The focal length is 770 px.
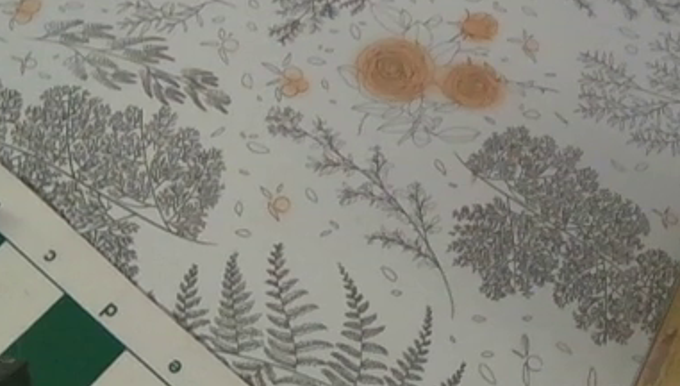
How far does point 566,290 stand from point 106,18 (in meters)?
0.266

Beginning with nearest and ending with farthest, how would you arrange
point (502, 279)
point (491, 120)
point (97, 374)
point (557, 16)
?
point (97, 374) < point (502, 279) < point (491, 120) < point (557, 16)

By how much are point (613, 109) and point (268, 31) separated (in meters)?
0.183

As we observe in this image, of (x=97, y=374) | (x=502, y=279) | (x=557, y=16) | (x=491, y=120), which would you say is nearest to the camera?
(x=97, y=374)

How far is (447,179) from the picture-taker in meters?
0.364

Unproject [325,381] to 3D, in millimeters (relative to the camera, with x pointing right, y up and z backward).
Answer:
(-5, -76, -322)

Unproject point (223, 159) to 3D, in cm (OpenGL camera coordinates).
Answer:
(-5.4, 1.6, -36.5)

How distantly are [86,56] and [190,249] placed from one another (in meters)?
0.119

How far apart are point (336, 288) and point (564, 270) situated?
0.104m

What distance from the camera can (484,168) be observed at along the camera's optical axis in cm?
36.7

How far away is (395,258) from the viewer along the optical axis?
0.346m

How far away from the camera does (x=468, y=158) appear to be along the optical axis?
0.369 m

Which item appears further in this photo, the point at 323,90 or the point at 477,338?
the point at 323,90

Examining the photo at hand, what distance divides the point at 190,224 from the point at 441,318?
0.119 m

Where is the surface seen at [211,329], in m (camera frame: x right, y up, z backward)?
(-0.053, -0.056, -0.330)

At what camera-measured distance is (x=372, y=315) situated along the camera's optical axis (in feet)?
1.096

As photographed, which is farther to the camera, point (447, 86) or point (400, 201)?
point (447, 86)

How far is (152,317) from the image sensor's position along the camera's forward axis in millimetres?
331

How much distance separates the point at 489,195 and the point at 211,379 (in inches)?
5.83

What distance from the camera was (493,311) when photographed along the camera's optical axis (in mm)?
336

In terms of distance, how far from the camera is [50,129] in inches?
14.56

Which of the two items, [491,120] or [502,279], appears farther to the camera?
[491,120]

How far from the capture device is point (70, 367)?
32.1 cm
